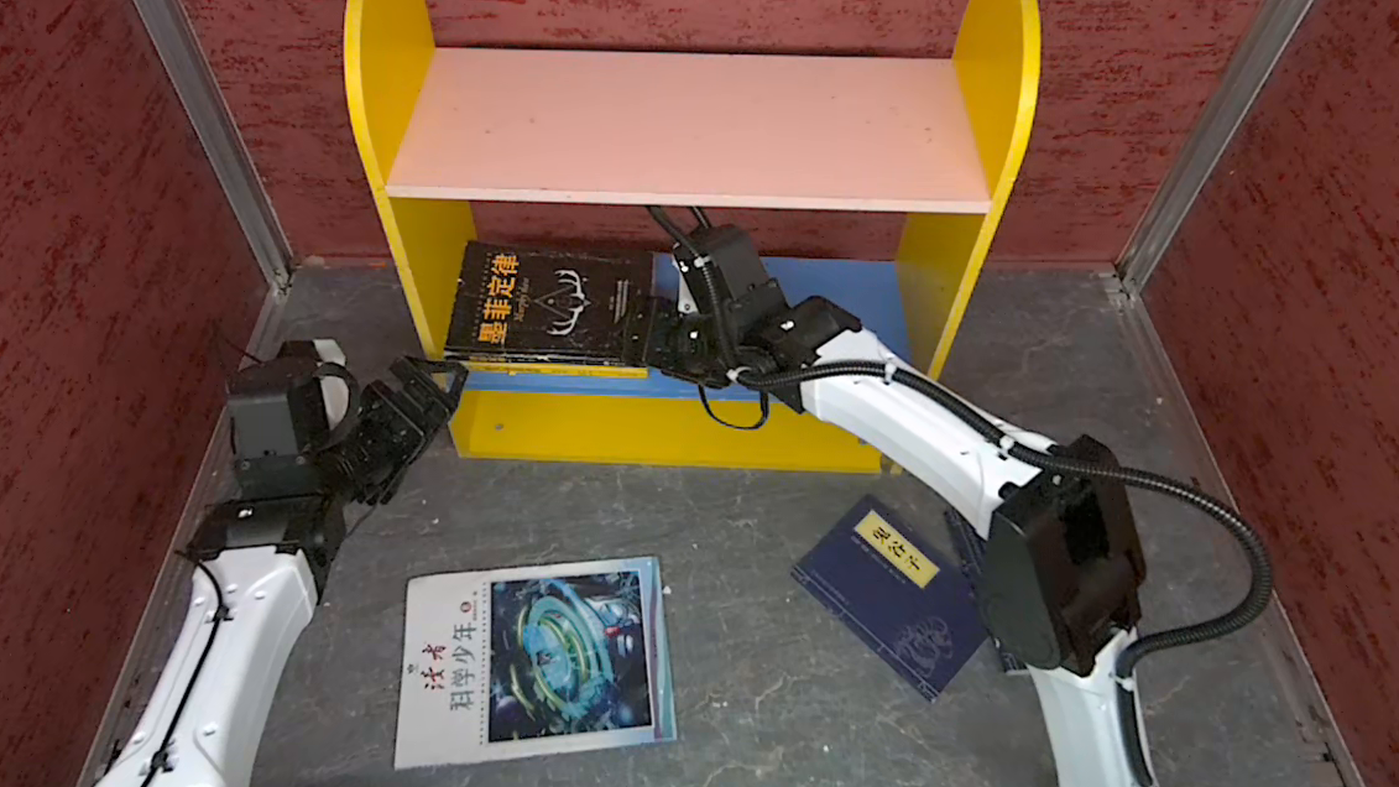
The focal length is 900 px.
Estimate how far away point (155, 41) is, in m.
0.988
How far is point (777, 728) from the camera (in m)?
0.852
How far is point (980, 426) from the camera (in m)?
0.585
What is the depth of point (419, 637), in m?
0.902
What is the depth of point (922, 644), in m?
0.900
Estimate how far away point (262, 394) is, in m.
0.616
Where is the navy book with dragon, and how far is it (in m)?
(928, 647), 0.899 m
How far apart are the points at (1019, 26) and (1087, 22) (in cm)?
42.1
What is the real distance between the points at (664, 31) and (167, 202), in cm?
59.5
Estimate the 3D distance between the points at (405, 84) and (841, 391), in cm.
49.3
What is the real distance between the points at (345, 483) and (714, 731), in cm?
42.1
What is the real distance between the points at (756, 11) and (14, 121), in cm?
71.6
